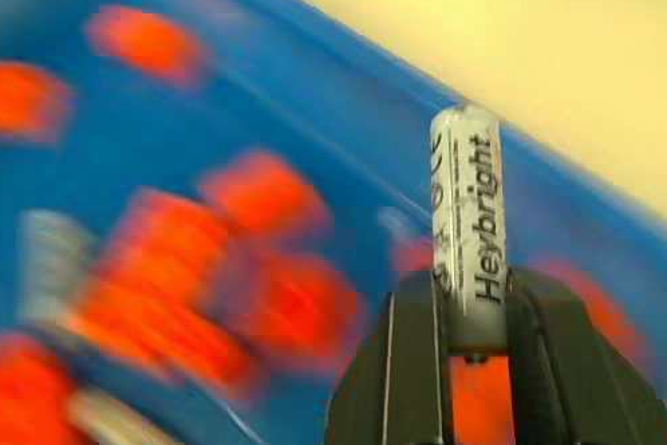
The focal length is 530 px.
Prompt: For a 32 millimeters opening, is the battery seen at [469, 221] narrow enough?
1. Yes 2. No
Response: 1.

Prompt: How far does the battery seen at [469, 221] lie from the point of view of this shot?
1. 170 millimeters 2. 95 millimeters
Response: 2.

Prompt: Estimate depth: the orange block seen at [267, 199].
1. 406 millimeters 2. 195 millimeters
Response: 2.

